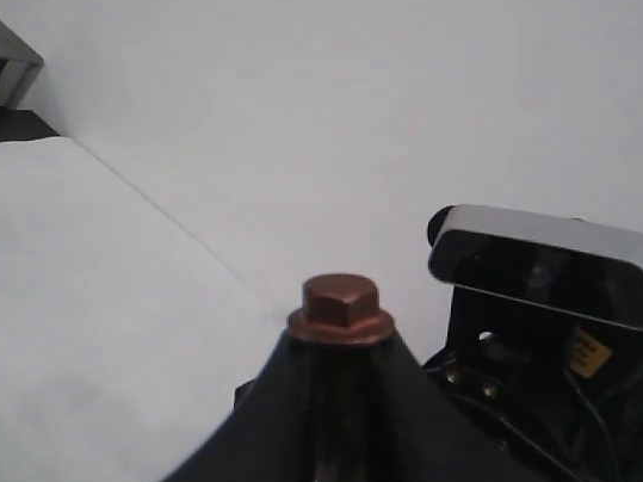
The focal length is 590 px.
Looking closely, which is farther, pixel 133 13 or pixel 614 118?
pixel 133 13

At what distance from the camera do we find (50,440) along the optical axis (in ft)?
1.400

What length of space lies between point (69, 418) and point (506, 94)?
0.510 m

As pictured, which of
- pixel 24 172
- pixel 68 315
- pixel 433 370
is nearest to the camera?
pixel 433 370

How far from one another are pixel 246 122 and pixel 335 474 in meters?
0.638

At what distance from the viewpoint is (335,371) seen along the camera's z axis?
4.05 inches

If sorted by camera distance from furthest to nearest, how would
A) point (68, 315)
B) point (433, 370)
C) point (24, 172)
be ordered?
point (24, 172) → point (68, 315) → point (433, 370)

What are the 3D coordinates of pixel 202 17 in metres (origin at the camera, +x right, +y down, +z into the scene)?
(-0.142, -0.266, 0.693)

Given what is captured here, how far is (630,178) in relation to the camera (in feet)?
2.010

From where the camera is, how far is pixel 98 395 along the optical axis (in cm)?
48.4

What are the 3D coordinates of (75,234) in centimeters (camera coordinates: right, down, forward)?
(-25.7, -0.7, 62.7)

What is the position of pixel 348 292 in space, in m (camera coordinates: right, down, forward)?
(0.005, 0.009, 0.105)

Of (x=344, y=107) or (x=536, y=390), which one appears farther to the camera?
(x=344, y=107)

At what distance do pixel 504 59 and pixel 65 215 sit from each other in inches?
19.59

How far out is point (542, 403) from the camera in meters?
0.194

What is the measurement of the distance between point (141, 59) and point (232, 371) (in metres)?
0.398

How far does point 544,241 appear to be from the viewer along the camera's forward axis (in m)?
0.194

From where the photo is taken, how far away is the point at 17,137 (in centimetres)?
70.5

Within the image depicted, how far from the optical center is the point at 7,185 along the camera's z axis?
0.616 m

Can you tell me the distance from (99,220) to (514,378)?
578 mm

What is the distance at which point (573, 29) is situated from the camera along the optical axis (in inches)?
23.25

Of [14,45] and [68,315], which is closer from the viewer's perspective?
[68,315]

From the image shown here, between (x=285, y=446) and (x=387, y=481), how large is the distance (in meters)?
0.016
